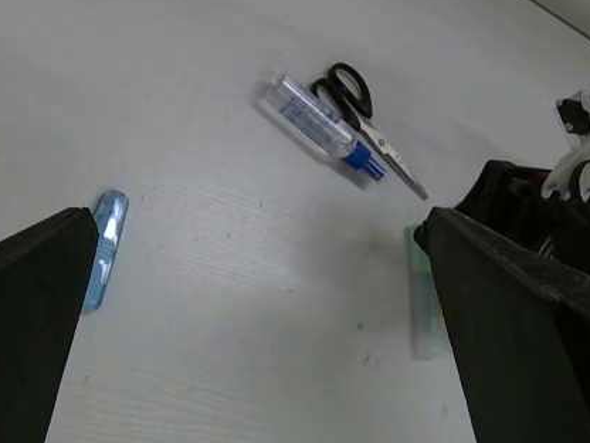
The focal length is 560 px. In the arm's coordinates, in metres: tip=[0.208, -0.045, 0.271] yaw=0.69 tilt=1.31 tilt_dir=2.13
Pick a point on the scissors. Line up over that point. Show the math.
Scissors: at (355, 104)
Where the gripper would land: (97, 320)
Error right in the picture ≈ 0.212 m
Error up in the picture ≈ 0.209 m
Picture right, in the arm's axes = (cos(yaw), sin(yaw)) = (cos(0.69), sin(0.69)) = (0.771, 0.637)
Picture up, in the arm's axes = (-sin(yaw), cos(yaw)) = (-0.637, 0.771)
Move = error right × picture right + error up × picture up = 0.212 × (0.771, 0.637) + 0.209 × (-0.637, 0.771) = (0.030, 0.296) m
New position = tip + move = (0.208, -0.045) + (0.030, 0.296) = (0.238, 0.251) m
Length of the move = √(0.030² + 0.296²) = 0.298 m
Lined up to begin with (within 0.02 m)? 0.298 ≥ 0.02, so no
